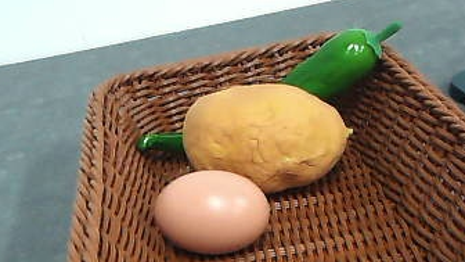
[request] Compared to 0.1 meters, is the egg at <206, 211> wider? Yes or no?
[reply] No
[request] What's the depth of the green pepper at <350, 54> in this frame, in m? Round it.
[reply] 0.38 meters
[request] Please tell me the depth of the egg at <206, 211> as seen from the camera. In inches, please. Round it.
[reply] 12 inches
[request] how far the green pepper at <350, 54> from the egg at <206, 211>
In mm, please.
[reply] 150 millimeters
